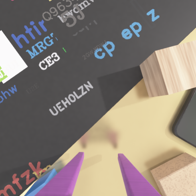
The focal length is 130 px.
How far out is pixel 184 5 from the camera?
0.171 m

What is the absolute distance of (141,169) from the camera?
0.158 meters

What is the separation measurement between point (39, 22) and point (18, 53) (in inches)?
1.97

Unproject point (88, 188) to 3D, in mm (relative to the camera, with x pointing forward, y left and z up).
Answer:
(156, 12, -111)

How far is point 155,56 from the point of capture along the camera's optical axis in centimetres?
12.2

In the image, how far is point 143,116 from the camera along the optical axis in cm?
16.2

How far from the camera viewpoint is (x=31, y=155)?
0.518ft

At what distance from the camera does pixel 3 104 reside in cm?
16.1

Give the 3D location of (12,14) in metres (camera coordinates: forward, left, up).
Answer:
(0.168, 0.114, 0.112)

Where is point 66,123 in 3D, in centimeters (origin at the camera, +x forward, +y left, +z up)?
(16.0, 4.0, -3.2)

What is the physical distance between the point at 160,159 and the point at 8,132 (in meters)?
0.194

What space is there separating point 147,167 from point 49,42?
20.5 centimetres

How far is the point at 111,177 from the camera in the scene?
15.7 cm

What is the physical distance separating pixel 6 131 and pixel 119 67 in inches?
6.50

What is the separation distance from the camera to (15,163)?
15.7 cm

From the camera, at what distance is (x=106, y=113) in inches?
6.35
